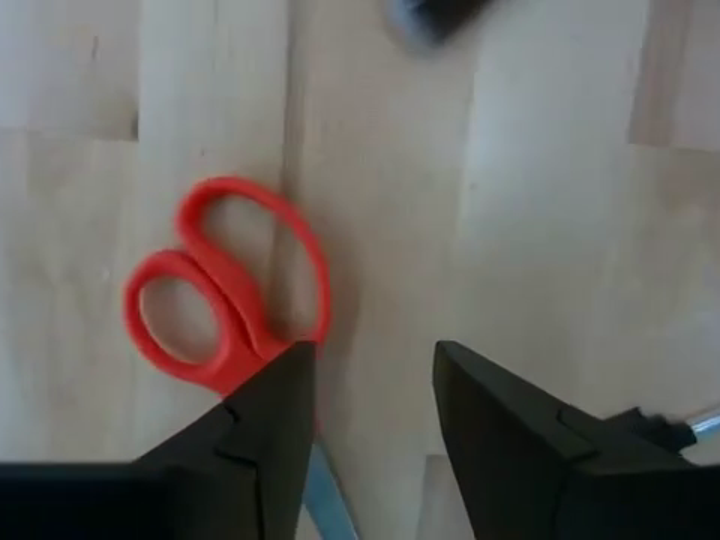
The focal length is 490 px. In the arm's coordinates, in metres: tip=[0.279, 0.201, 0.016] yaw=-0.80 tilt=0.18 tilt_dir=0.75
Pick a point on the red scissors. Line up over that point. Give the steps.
Red scissors: pixel (230, 285)
Spot straight below the gripper: (369, 324)
Offset right in the image: about -0.038 m
Offset up in the image: about 0.013 m
Image right, in the arm's axes = (cos(yaw), sin(yaw)) = (cos(-0.80), sin(-0.80)) = (0.697, -0.717)
Image up, in the arm's axes = (-sin(yaw), cos(yaw)) = (0.717, 0.697)
Move = offset right * image right + offset up * image up = -0.038 * (0.697, -0.717) + 0.013 * (0.717, 0.697) = (-0.017, 0.036) m
New position = tip + move = (0.279, 0.201) + (-0.017, 0.036) = (0.262, 0.237) m
Distance to move = sqrt((-0.017)^2 + 0.036^2) = 0.040 m
Lined up to begin with (within 0.02 m)? 0.040 >= 0.02, so no
